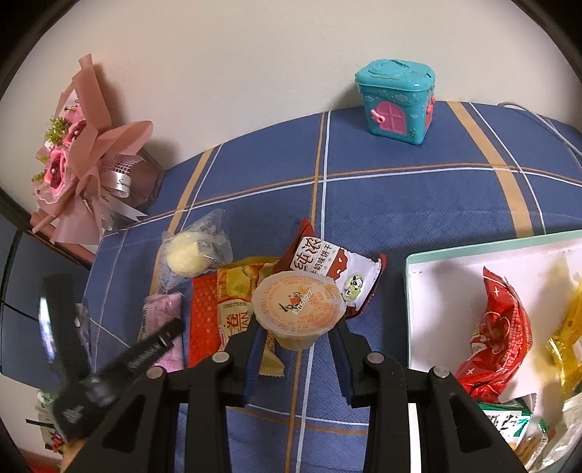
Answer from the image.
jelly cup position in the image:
x=298, y=309
